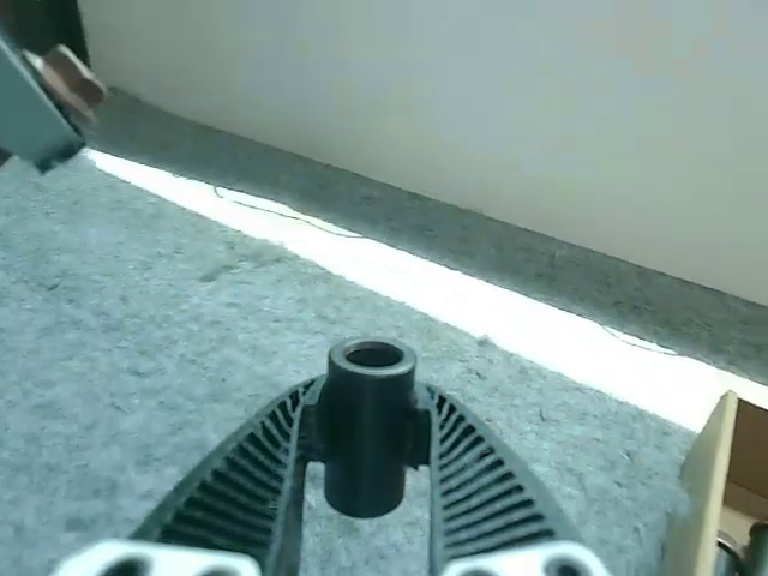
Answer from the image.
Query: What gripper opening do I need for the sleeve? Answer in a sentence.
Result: I'd put it at 2.1 centimeters.
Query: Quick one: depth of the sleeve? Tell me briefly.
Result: Looks like 11.1 centimeters.
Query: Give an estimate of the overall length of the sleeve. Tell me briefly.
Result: Somewhere around 3.9 centimeters.
